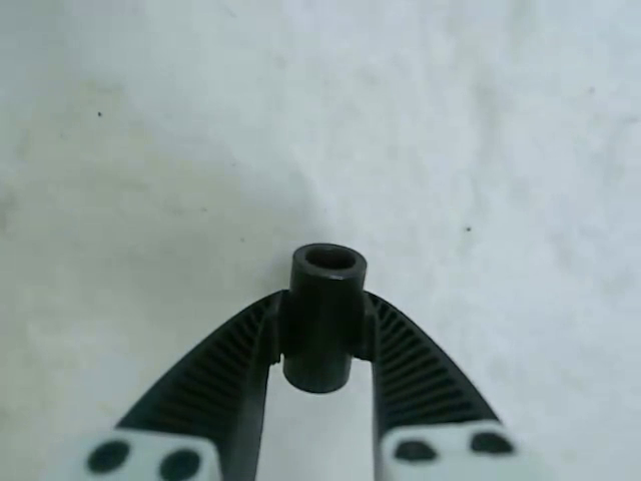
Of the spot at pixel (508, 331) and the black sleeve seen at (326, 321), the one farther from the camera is the spot at pixel (508, 331).
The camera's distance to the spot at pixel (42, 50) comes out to 12 centimeters.
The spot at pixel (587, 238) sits 13 centimeters from the camera.
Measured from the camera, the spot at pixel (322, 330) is 12 centimeters away.
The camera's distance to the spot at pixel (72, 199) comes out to 13 centimeters.
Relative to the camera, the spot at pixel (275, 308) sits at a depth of 12 centimeters.
